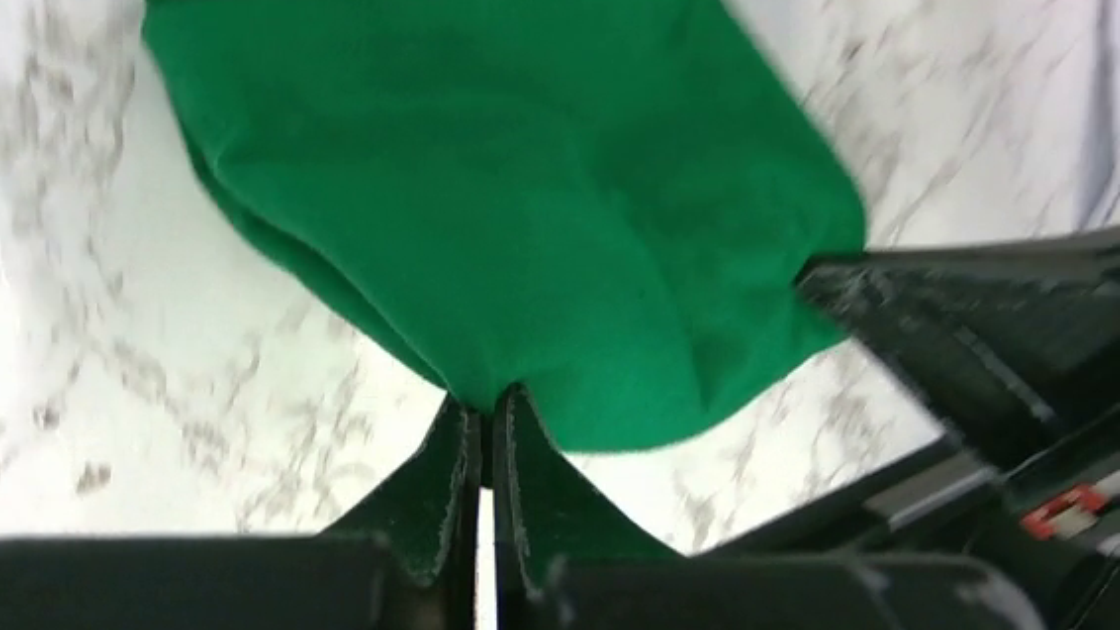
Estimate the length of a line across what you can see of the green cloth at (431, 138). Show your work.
Actual size ≈ 18.8 cm
Endpoints: (186, 138), (820, 138)
Apparent size = 820 - 186 = 634 px
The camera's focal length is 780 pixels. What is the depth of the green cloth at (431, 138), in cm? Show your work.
Depth = focal length × actual size / apparent size = 780 × 18.8 / 634 = 23.1 cm
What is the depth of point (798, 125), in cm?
24.5
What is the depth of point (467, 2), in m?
0.235
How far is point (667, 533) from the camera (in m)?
0.370
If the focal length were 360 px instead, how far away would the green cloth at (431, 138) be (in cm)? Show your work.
Depth = focal length × actual size / apparent size = 360 × 18.8 / 634 = 10.7 cm
